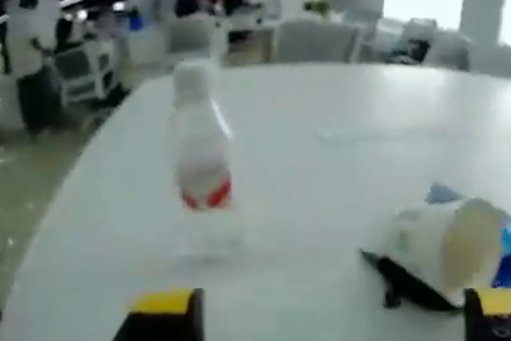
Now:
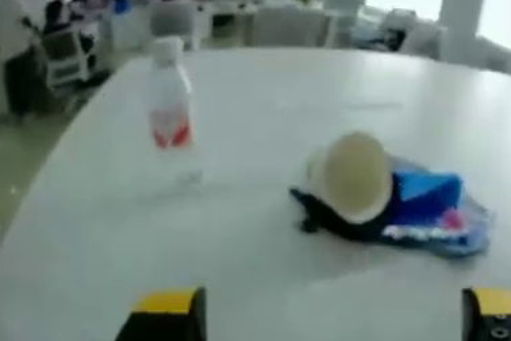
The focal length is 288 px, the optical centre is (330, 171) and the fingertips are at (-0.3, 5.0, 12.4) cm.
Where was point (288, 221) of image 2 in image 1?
[367, 295]
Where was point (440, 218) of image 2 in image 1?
out of view
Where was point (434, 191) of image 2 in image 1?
out of view
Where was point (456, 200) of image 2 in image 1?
out of view
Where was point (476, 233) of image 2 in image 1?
out of view
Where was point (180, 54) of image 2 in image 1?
[211, 85]
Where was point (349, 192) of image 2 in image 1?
[455, 266]
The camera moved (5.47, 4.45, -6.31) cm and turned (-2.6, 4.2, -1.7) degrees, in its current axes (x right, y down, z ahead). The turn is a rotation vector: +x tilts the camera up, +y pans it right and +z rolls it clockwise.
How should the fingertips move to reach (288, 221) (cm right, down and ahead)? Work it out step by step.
Match in image 1: (367, 295)
Lens distortion: too large to triangulate
Estimated depth ≈ 30.8 cm
Right of the camera = (x - centre x) × depth / focal length = (288 - 330) × 30.8 / 288 = -4.5 cm
Down from the camera = (y - centre y) × depth / focal length = (221 - 171) × 30.8 / 288 = 5.3 cm
Offset = (right, down, depth) - fingertips = (-4.5, 5.3, 30.8) - (-0.3, 5.0, 12.4) = (-4.2, 0.3, 18.4) cm
Between the fingers? no
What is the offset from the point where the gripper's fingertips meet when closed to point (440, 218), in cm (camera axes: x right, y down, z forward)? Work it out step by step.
Match in image 1: out of view, so can't triangulate
Estimated depth ≈ 30.5 cm
Right of the camera ≈ 12.4 cm
Down from the camera ≈ 5.3 cm
Offset = (right, down, depth) - fingertips = (12.4, 5.3, 30.5) - (-0.3, 5.0, 12.4) = (12.7, 0.3, 18.1) cm
Between the fingers? no
